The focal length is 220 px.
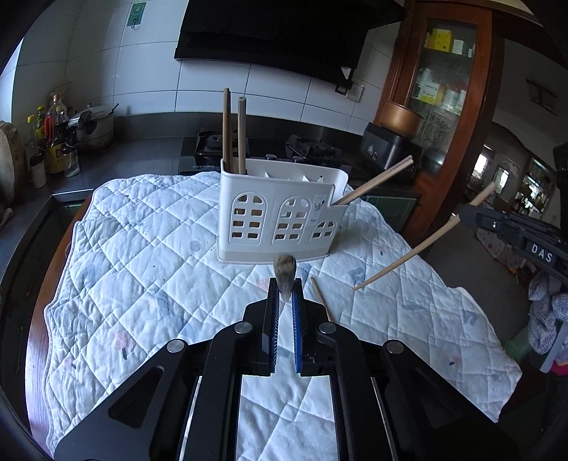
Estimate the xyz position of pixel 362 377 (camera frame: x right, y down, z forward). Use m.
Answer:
(0.021, 0.041, 0.047)

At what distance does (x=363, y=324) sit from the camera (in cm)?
27.8

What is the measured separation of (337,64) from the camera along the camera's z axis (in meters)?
0.86

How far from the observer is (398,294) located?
34.1 cm

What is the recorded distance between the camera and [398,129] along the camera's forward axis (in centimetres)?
86.9

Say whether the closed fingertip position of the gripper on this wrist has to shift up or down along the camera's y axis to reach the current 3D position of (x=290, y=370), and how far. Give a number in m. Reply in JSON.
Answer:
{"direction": "down", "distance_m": 0.122}

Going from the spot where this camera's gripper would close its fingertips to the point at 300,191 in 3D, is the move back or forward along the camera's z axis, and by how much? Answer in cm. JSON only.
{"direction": "forward", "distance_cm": 14.5}

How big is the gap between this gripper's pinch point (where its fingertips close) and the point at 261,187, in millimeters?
156

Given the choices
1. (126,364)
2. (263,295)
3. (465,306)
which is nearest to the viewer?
(126,364)

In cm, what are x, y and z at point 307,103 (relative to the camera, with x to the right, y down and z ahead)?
(11.4, -67.4, 103.3)

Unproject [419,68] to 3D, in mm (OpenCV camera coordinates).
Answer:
(809, -977, 872)

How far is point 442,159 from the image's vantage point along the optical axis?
3.030 feet

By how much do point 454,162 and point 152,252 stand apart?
1212mm

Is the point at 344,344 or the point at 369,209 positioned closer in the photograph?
the point at 344,344

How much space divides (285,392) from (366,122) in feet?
4.74

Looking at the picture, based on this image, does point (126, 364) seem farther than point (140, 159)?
No

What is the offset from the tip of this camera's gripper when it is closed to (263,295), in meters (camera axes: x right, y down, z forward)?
(-0.031, 0.054, 0.157)

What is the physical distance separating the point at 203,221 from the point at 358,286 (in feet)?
0.97

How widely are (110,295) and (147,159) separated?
57.5cm

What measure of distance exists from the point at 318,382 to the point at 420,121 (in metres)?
1.12

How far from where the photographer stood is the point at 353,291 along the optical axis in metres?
0.33

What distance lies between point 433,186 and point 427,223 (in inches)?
7.96

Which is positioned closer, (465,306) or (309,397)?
(309,397)

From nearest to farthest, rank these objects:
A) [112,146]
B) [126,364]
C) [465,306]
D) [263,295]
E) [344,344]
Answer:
[344,344] < [126,364] < [263,295] < [465,306] < [112,146]

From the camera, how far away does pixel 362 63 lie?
94.9cm

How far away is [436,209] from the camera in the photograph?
0.95 metres

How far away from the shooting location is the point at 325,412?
169mm
